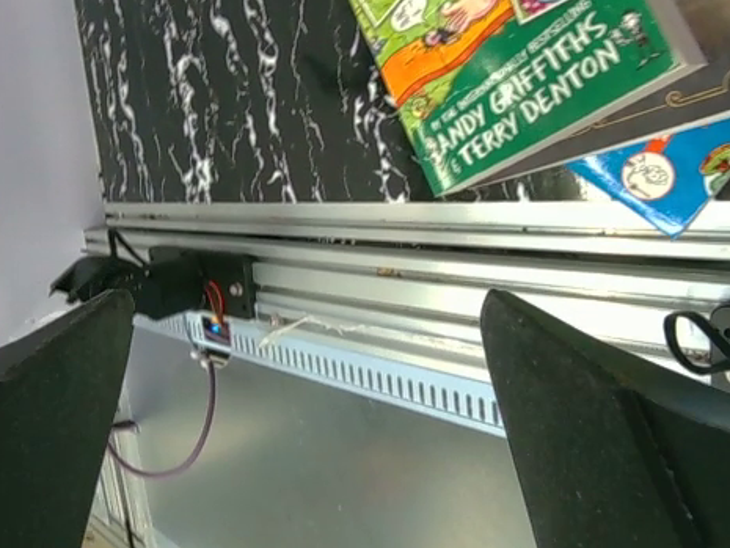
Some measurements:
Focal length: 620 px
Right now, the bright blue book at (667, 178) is 21.3 cm from the gripper tips.
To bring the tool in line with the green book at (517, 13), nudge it right.
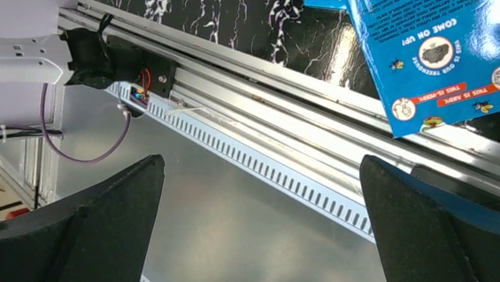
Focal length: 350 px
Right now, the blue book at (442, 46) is 25.2 cm from the gripper tips.
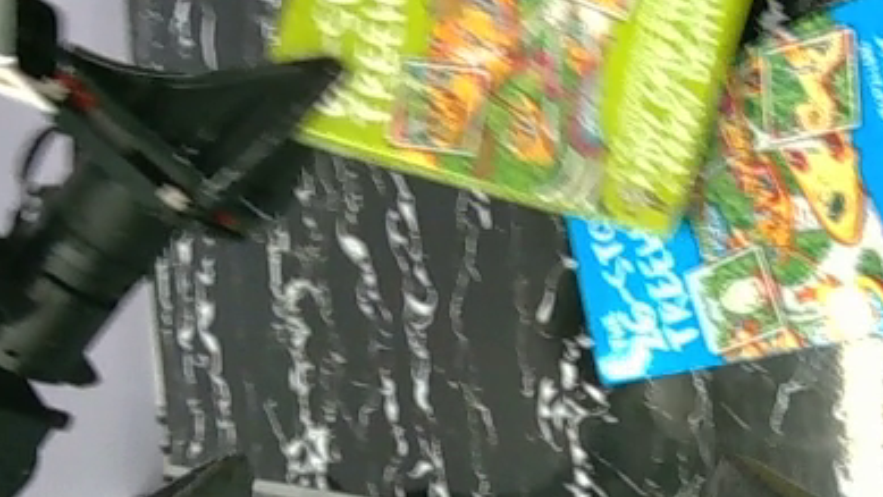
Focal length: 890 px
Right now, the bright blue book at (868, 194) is 25.7 cm from the gripper tips.
